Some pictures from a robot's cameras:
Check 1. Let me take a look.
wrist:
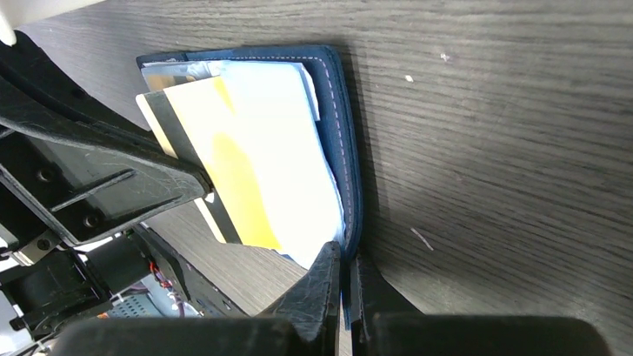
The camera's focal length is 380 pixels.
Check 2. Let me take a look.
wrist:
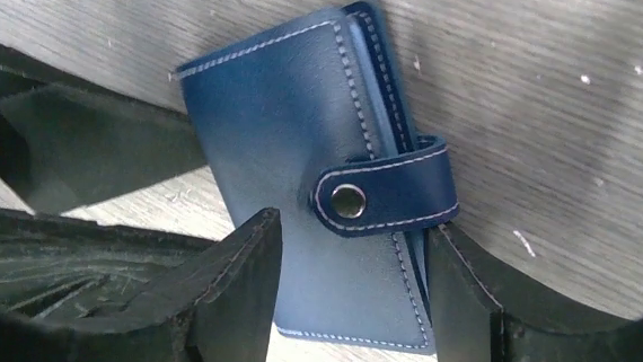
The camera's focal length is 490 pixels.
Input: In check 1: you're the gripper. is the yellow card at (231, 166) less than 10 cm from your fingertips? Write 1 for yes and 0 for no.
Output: 1
